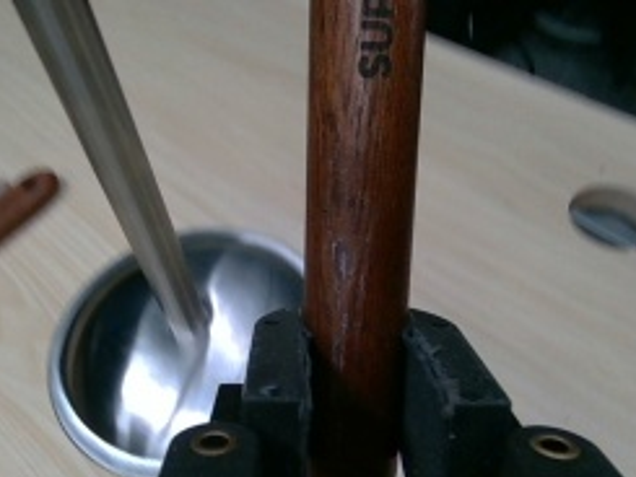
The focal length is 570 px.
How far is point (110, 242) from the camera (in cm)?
32.4
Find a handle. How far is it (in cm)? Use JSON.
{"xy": [367, 32], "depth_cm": 7.6}
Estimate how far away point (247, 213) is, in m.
0.33
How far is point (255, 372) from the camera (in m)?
0.08
